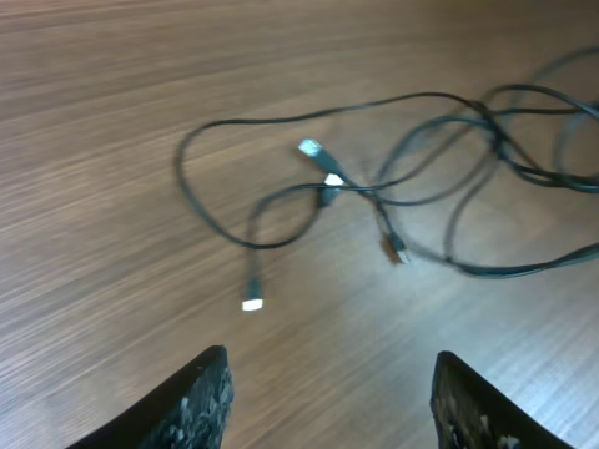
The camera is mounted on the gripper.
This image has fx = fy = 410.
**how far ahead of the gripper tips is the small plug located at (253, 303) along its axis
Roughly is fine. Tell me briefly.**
About 8 inches along the axis.

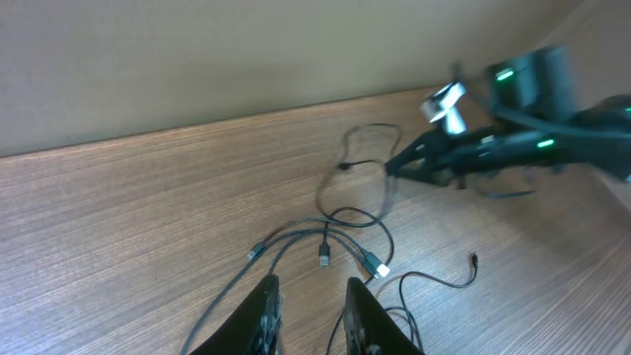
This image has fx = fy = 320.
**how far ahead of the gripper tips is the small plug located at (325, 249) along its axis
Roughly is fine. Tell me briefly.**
About 12 inches along the axis.

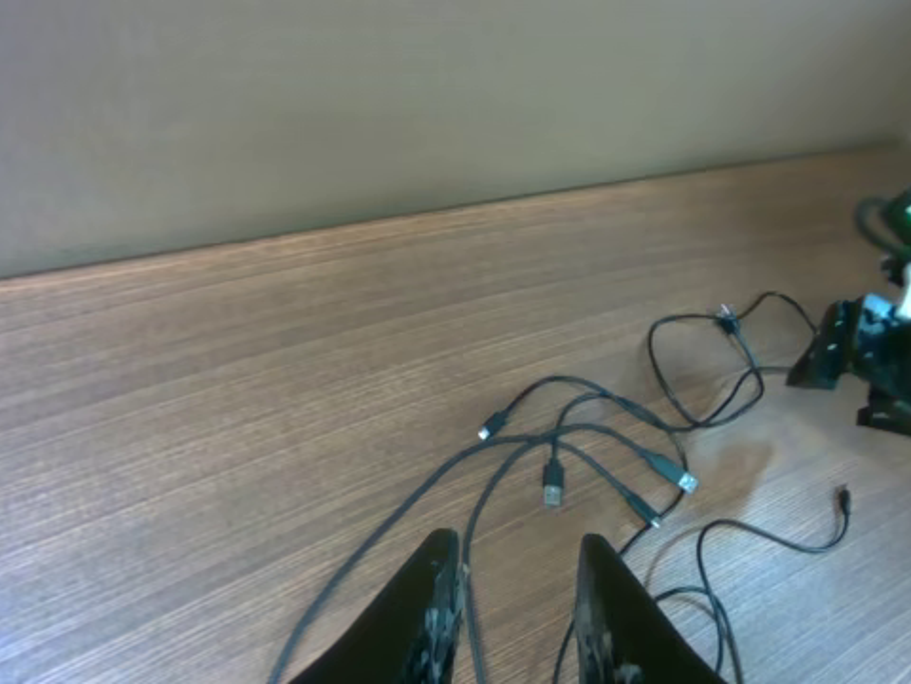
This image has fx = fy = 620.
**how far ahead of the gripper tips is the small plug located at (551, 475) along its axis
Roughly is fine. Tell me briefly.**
About 12 inches along the axis.

